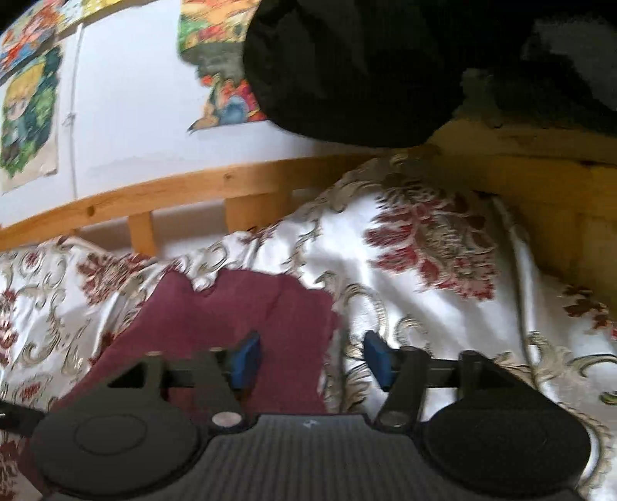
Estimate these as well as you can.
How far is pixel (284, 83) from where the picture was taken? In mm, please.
233 mm

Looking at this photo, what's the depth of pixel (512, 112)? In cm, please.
22.4 cm

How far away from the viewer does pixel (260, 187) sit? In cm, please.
47.1 cm

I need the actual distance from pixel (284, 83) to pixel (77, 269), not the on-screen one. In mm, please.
469 mm

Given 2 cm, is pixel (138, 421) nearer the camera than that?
Nope

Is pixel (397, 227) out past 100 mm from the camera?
Yep

